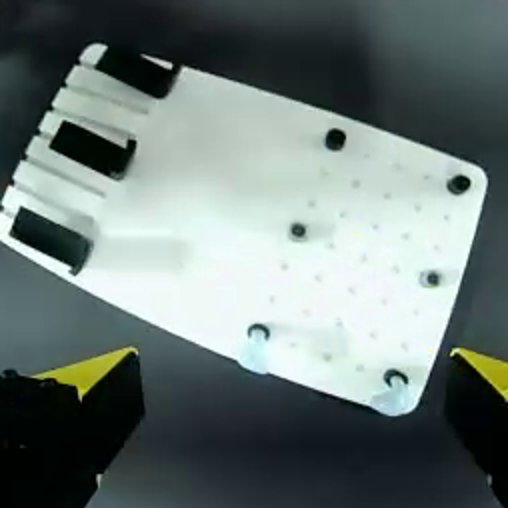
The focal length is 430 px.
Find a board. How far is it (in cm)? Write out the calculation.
Pixel: (275, 235)
Endpoints: (196, 343), (283, 98)
Span in the image = sqrt((283 - 196)**2 + (343 - 98)**2) = 260 px
Actual span ~ 15.7 cm
Distance from the camera = focal length * actual span / span in the image = 430 * 15.7 / 260 = 26.0 cm
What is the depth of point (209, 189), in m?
0.25
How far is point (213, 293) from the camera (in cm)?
23.2
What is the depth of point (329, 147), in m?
0.25
